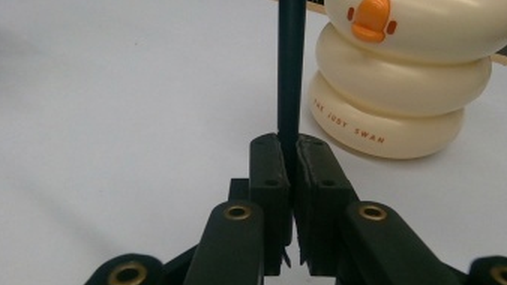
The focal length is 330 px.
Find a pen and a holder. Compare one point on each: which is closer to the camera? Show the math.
Pen: at (290, 57), depth ≈ 7.8 cm
Holder: at (413, 71), depth ≈ 16.4 cm
Depths: 7.8 < 16.4
Closer: pen
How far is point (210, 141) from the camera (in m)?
0.211
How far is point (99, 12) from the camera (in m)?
0.366
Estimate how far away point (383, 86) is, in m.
0.170
